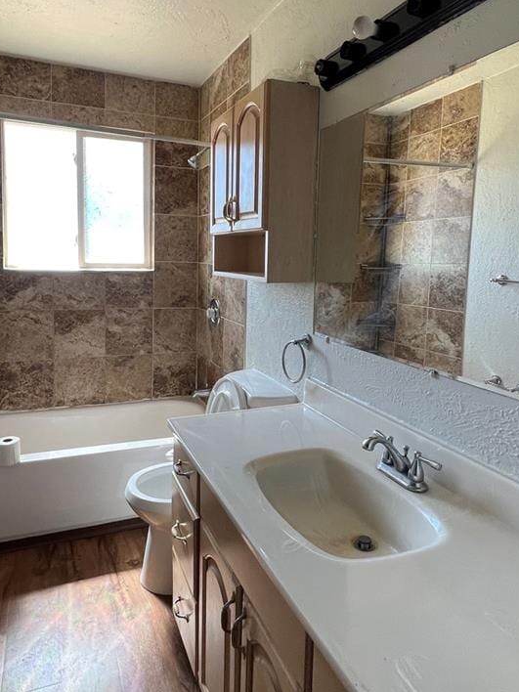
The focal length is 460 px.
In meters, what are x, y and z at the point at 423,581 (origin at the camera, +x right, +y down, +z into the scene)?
(0.30, 0.42, 0.91)

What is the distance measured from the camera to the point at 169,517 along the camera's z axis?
1887 millimetres

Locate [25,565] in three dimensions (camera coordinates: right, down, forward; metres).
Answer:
(-1.12, 1.02, 2.25)

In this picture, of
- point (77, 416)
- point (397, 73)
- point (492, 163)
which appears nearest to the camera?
point (492, 163)

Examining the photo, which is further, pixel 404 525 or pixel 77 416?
pixel 77 416

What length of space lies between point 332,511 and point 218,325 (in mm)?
1643

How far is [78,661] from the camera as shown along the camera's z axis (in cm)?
173

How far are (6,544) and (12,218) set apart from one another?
183 cm

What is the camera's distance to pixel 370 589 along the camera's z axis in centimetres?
87

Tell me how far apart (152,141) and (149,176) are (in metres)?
0.23

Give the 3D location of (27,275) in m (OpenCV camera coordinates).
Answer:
(-1.43, -0.45, 2.74)

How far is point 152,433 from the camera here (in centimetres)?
312

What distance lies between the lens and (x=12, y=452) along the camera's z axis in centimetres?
221

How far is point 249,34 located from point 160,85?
2.96 ft

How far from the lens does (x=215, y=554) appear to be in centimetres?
126

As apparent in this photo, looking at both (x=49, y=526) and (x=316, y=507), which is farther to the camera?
(x=49, y=526)

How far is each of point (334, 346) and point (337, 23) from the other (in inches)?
44.9

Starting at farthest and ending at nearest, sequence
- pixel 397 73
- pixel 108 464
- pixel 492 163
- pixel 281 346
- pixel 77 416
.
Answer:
pixel 77 416 > pixel 108 464 > pixel 281 346 > pixel 397 73 > pixel 492 163

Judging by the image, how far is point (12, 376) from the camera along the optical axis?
9.24 feet

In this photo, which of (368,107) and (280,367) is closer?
(368,107)

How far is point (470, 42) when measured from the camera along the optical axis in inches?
42.3

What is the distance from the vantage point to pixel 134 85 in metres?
2.75

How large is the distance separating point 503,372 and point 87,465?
6.59 feet
